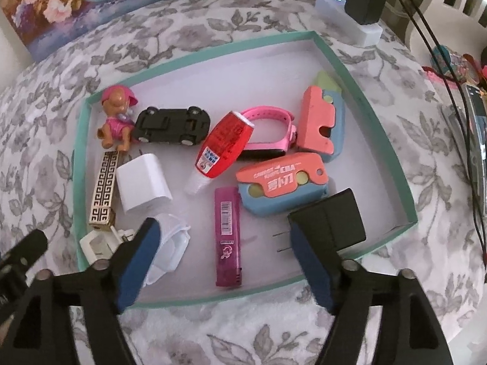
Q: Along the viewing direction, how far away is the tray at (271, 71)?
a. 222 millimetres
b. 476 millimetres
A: a.
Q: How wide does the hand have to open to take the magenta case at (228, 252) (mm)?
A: 18 millimetres.
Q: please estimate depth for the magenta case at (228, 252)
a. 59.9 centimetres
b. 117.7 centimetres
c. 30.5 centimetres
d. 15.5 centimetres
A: d.
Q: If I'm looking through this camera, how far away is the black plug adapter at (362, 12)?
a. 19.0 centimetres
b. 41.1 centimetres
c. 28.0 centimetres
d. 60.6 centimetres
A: a.
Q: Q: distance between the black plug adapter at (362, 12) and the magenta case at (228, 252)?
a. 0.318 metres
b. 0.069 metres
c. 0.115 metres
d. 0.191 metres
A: a.
